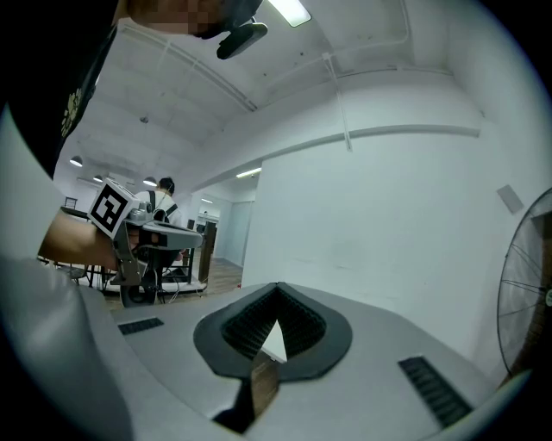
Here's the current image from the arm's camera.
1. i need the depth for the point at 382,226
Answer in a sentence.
The range from the camera to the point at 382,226 is 72 cm.
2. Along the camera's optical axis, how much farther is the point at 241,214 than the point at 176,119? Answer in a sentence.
The extra depth of the point at 241,214 over the point at 176,119 is 240 cm.
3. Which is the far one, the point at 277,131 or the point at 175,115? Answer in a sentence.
Of the point at 277,131 and the point at 175,115, the more distant from the viewpoint is the point at 175,115.
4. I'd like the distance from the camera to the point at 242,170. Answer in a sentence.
The distance between the lens and the point at 242,170 is 199 cm.
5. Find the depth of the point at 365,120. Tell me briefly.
The depth of the point at 365,120 is 84 cm.
